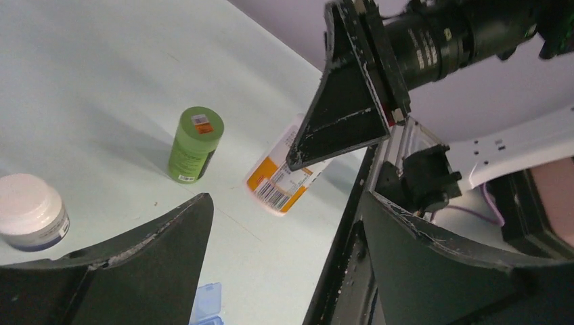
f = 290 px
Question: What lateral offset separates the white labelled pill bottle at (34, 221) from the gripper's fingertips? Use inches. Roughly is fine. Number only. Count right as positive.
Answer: -8

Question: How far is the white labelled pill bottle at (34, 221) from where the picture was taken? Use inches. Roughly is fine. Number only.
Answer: 10

